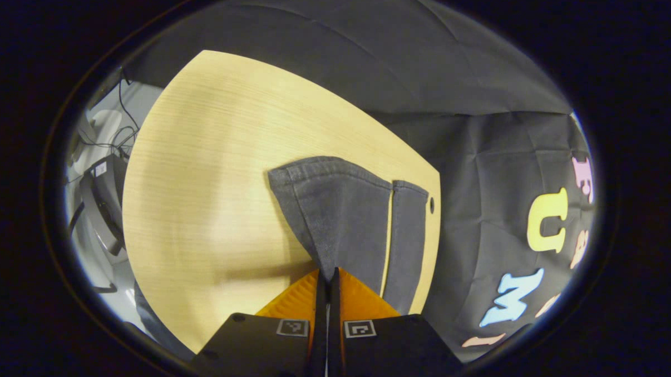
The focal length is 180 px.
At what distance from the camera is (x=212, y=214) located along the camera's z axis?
11.9 cm

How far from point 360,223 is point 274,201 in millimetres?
123

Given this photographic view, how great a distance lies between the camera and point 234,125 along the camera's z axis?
13.7 cm

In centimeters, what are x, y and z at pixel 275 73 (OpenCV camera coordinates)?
(-7.2, -16.6, 16.9)

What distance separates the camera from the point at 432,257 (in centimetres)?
57.7

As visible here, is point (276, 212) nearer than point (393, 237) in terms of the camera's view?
Yes

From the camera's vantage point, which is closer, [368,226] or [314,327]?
[314,327]

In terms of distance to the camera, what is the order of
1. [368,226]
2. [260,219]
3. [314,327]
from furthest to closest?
1. [368,226]
2. [260,219]
3. [314,327]

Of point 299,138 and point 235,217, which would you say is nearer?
point 235,217

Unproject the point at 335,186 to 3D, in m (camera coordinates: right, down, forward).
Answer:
(0.000, -0.003, 0.197)

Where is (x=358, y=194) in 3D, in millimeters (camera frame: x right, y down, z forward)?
(31, 9, 233)

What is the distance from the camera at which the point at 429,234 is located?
0.526 meters

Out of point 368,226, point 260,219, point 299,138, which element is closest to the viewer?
point 260,219

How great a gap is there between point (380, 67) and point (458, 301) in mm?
1309

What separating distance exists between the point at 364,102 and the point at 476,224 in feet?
3.176

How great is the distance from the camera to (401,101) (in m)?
0.867

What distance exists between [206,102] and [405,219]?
38.3cm

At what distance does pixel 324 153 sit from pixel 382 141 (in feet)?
0.543

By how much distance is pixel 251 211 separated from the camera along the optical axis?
0.143 metres

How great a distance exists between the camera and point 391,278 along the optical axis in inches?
11.56

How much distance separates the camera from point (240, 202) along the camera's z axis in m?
0.137

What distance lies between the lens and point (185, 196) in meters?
0.104

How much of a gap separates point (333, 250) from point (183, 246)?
150 mm
